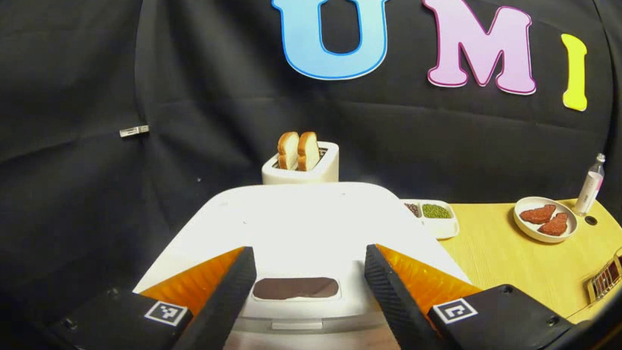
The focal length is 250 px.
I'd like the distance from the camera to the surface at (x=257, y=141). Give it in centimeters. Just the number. 67.6
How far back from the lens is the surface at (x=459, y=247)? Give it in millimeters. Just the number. 403
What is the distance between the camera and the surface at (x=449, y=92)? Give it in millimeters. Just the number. 517
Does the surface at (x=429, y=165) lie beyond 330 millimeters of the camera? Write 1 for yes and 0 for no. 1
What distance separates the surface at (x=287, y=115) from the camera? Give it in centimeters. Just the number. 62.7
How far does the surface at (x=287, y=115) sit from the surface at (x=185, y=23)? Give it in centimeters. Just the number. 48.2
